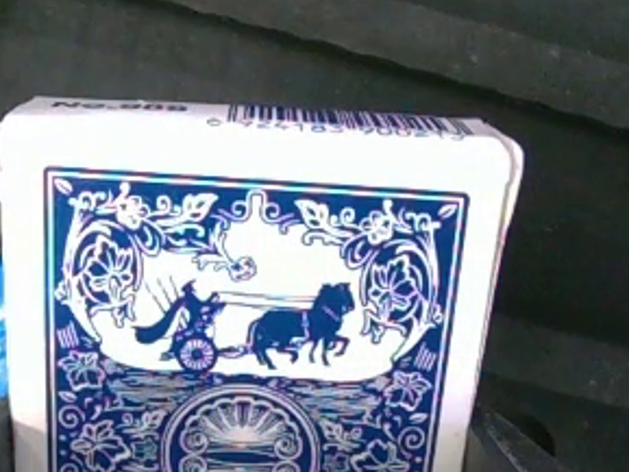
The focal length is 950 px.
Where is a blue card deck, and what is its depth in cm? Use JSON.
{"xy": [255, 246], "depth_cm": 12.2}
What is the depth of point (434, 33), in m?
0.173
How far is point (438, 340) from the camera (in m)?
0.126
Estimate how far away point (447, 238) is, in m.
0.121
